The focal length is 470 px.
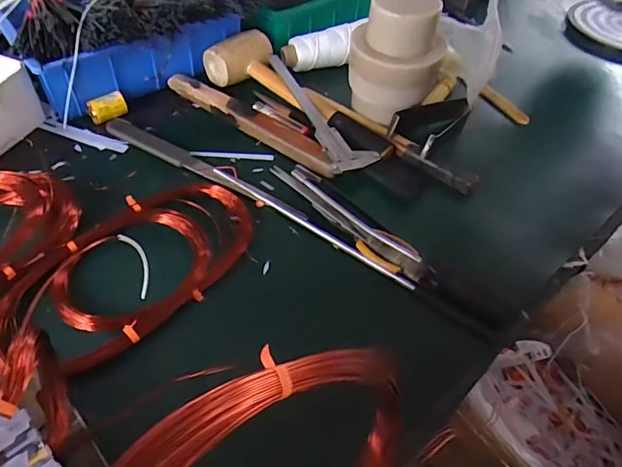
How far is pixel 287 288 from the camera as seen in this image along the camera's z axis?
46.9 centimetres

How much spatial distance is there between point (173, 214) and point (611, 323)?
0.84 meters

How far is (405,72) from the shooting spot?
55.5cm

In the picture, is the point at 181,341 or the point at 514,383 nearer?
the point at 181,341

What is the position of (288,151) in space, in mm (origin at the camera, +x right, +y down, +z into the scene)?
(-28, -99, 571)

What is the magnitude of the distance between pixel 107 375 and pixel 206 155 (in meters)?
0.29

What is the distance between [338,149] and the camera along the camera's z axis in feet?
1.81

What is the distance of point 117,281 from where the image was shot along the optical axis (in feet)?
1.40

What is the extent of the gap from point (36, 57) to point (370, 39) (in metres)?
0.39

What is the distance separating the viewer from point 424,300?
465 mm

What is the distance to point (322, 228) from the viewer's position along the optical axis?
50.4 centimetres

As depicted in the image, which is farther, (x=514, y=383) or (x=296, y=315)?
(x=514, y=383)

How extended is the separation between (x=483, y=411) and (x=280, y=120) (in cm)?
50.4

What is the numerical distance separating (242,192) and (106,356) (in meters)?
0.23

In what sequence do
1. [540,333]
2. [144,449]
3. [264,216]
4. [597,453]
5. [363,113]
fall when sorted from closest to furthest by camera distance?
[144,449] → [264,216] → [363,113] → [597,453] → [540,333]

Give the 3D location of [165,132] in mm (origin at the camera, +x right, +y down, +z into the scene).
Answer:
(-197, -137, 625)

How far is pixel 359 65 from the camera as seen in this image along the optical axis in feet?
1.85

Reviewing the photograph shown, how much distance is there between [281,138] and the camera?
578 mm

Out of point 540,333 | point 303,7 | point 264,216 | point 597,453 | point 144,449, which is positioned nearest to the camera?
point 144,449

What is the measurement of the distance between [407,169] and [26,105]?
46.9 centimetres

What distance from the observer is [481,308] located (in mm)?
448

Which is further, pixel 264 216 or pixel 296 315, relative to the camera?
pixel 264 216

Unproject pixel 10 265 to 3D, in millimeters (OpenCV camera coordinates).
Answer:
(-280, 30, 419)
